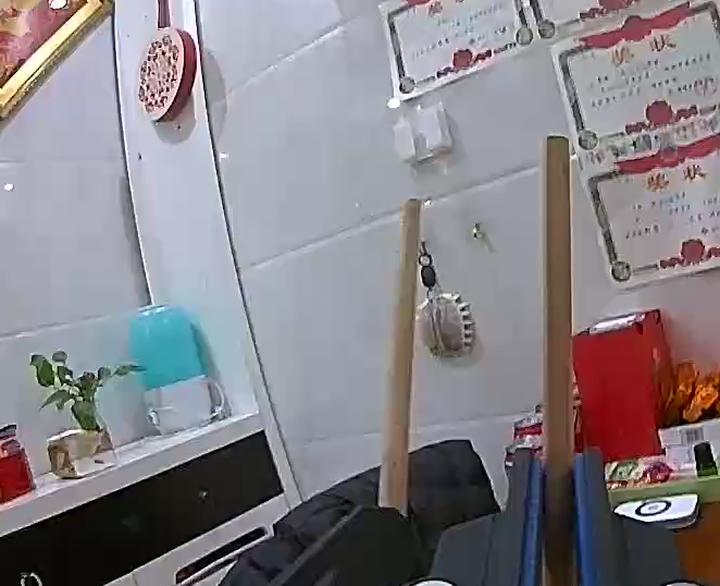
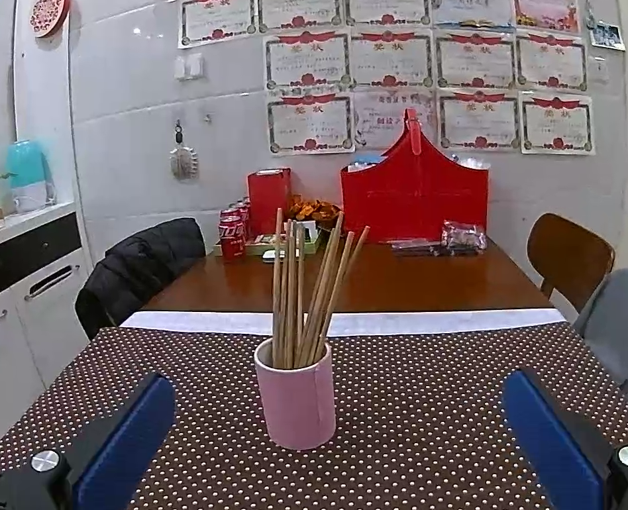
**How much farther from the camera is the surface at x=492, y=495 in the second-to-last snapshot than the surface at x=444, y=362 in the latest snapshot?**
35.0 centimetres.

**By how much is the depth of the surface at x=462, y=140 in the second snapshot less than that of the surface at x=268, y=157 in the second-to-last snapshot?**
21.0 centimetres.

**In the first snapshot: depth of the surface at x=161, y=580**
About 118.3 centimetres.

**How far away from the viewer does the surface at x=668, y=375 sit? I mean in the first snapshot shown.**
About 88.6 centimetres.

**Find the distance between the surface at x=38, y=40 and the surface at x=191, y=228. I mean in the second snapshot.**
About 113.6 centimetres.

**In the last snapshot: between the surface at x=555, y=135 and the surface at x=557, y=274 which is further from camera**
The surface at x=555, y=135.

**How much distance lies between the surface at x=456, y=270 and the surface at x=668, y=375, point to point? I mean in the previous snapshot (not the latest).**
About 40.9 centimetres.

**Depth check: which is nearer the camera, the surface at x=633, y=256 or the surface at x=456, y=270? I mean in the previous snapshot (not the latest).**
The surface at x=633, y=256.

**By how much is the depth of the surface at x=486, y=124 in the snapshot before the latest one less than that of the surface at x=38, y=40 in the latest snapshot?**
16.4 centimetres.

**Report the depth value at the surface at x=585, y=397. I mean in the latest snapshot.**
About 41.9 centimetres.

